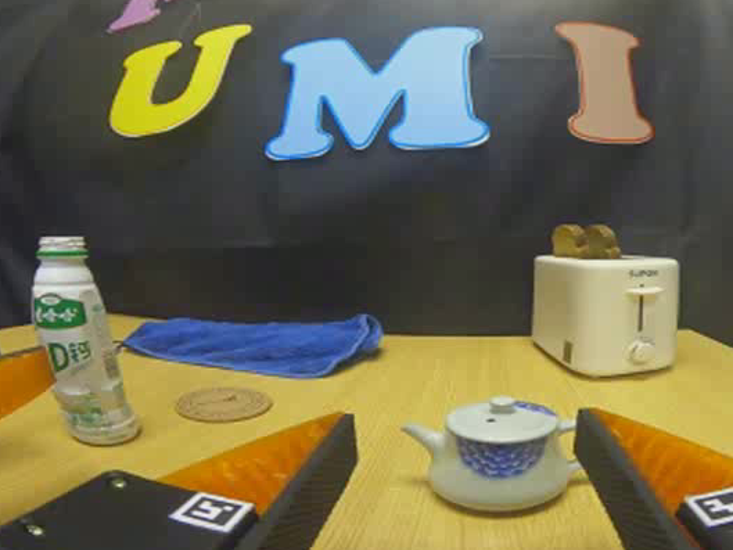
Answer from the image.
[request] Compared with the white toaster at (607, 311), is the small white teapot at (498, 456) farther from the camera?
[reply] no
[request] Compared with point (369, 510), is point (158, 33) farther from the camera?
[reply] yes
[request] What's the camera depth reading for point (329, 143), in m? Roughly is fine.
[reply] The photo places point (329, 143) at a depth of 0.67 m.
